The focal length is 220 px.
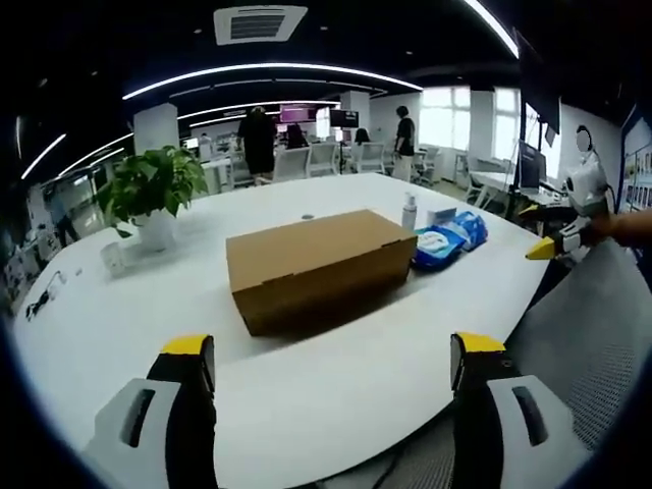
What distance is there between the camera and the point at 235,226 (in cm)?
62.2

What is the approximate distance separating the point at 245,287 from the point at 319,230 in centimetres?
17.1

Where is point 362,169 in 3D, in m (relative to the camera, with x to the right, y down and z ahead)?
(0.447, -1.147, 3.256)

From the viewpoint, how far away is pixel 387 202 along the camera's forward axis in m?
0.80

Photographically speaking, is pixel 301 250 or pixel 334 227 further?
pixel 334 227

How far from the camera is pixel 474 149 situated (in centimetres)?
395.9

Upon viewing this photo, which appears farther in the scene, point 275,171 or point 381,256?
point 275,171

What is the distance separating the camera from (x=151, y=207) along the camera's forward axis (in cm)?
39.4

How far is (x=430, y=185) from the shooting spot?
4392 mm

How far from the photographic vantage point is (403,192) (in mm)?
943

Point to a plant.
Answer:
[151, 189]

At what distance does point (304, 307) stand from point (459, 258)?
0.37 metres

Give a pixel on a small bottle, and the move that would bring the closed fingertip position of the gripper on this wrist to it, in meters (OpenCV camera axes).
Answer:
(410, 212), offset (0.183, -0.121, 0.361)

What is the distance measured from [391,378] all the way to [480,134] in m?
5.52

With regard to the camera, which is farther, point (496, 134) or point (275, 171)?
point (496, 134)

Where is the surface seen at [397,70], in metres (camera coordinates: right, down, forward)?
(1.679, -4.499, 4.135)

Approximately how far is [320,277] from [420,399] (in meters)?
0.20

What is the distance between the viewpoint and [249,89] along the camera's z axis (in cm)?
449.5

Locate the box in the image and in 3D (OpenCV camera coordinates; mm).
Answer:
[318, 267], at (-19, 32, 269)

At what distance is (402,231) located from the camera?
0.35 metres

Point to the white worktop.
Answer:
(122, 326)

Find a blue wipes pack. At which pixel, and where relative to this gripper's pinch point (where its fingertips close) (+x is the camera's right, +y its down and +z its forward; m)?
(440,246), offset (0.235, -0.042, 0.304)
